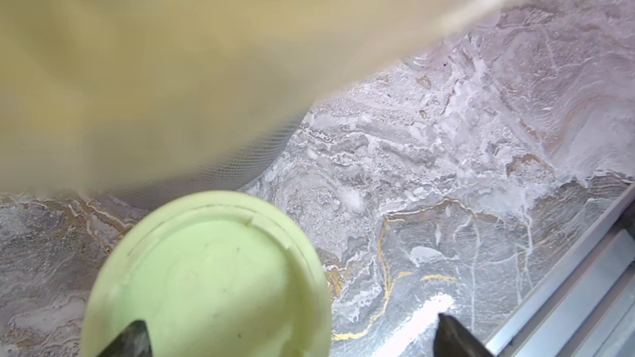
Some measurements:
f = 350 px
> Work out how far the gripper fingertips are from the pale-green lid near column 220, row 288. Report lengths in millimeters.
About 43 mm.
